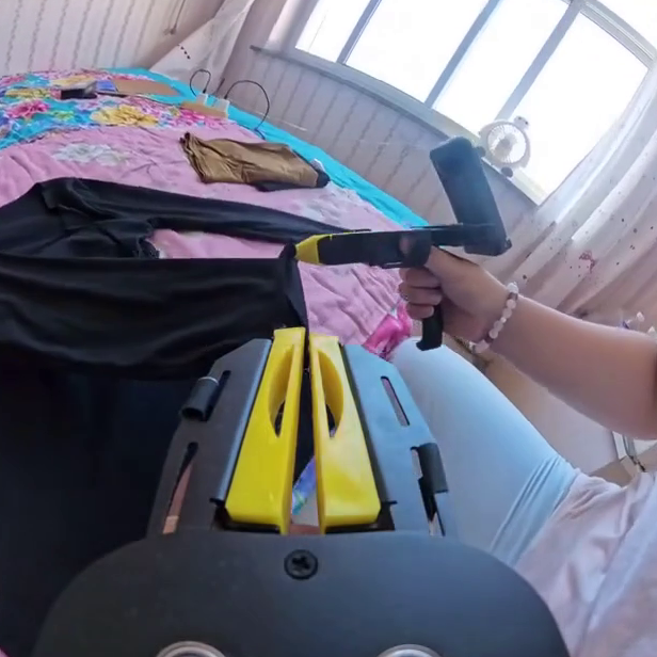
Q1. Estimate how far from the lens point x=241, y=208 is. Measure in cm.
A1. Approximately 52.8 cm.

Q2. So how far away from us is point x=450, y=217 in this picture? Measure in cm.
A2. Approximately 153.5 cm.

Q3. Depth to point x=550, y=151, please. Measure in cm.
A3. Approximately 117.5 cm.

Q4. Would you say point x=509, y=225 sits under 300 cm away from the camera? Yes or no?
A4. Yes.

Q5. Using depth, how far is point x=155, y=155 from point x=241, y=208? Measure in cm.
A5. Approximately 28.5 cm.

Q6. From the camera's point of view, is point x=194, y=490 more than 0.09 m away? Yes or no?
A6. No.

